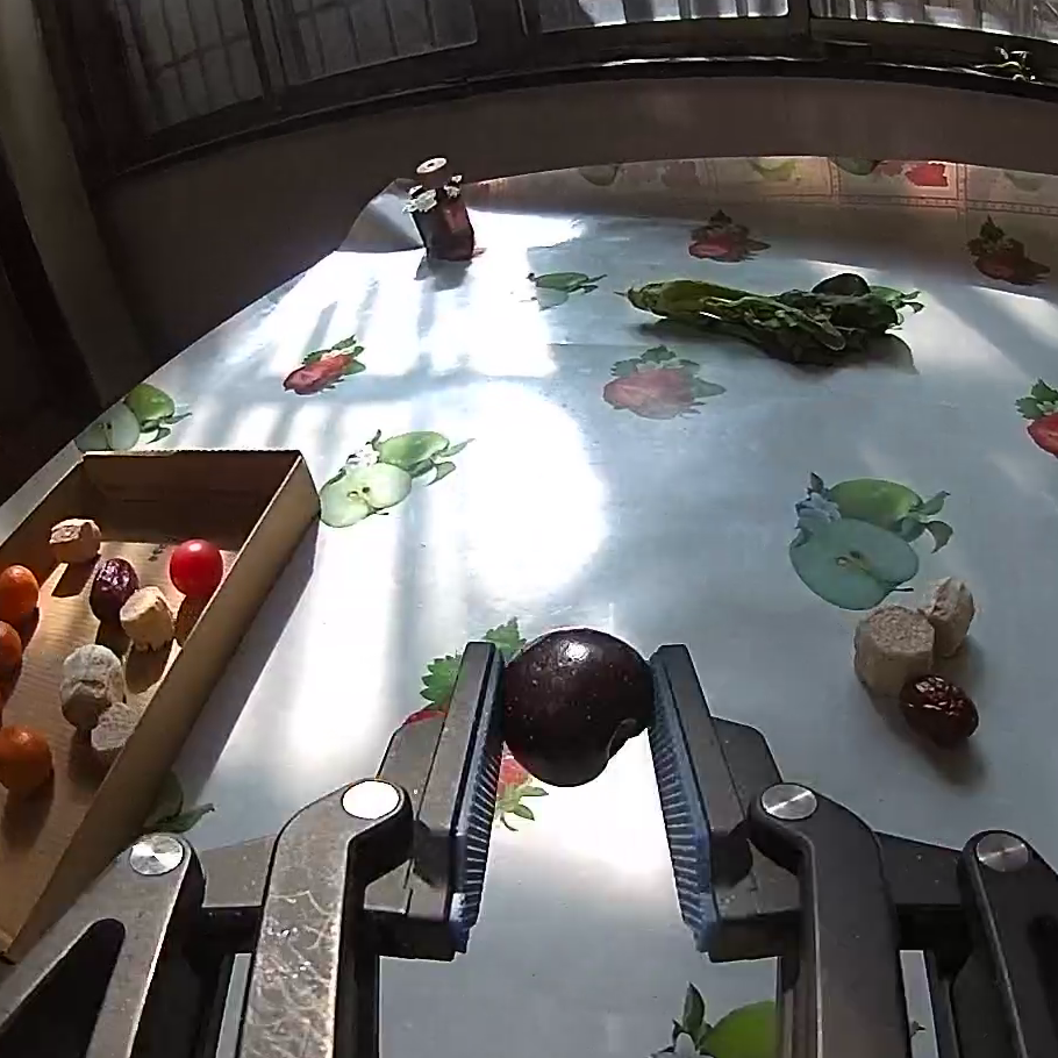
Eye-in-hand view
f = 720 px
Would getting the dark round plum at 116,580 to the round dark purple fruit at 576,695 involve moving it closer to the camera or farther from the camera?
closer
one word, left or right: which side of the dark round plum at 116,580 is the round dark purple fruit at 576,695 on in the picture?
right
Estimate the width of the round dark purple fruit at 576,695: is it below 6 centimeters?
yes
